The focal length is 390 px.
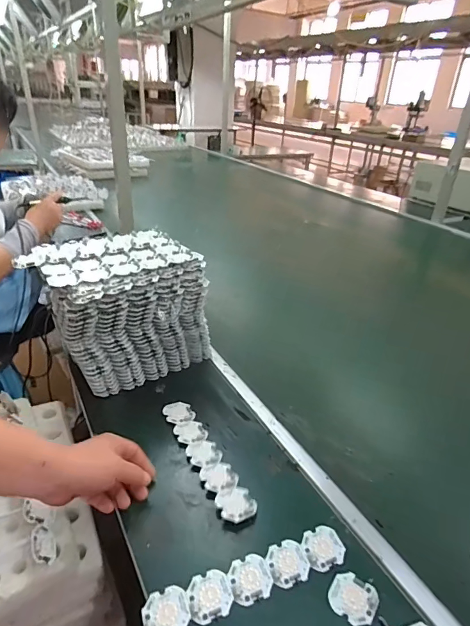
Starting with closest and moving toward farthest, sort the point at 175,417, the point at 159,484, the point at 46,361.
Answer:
the point at 159,484, the point at 175,417, the point at 46,361

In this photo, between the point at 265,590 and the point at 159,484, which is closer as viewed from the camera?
the point at 265,590

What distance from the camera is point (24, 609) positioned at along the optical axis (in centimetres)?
50.3

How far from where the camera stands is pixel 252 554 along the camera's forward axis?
1.540 feet

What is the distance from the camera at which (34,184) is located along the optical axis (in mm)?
1754

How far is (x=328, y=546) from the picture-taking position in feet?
1.561

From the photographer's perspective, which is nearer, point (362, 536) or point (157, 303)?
point (362, 536)

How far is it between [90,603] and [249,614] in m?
0.282

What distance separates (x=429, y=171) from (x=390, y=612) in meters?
2.113

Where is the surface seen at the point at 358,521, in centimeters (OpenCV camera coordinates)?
(15.6, 26.5, 50.1)

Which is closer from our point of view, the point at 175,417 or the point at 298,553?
the point at 298,553

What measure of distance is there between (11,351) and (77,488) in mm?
1065

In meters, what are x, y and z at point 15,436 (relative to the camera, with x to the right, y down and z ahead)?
(-0.226, 0.127, 0.405)

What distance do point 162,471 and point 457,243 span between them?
1976 mm

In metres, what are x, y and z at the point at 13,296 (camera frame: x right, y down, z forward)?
(-0.662, -0.051, 1.180)

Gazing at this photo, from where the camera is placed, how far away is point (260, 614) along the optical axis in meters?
0.419

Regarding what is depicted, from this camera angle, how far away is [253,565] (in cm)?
45.9

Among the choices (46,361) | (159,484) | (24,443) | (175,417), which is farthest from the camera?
(46,361)

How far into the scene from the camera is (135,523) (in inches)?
19.79

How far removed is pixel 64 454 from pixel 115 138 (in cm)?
79.5

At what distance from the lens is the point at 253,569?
17.91 inches

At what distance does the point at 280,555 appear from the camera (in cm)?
46.9

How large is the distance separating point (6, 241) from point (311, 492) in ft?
3.385
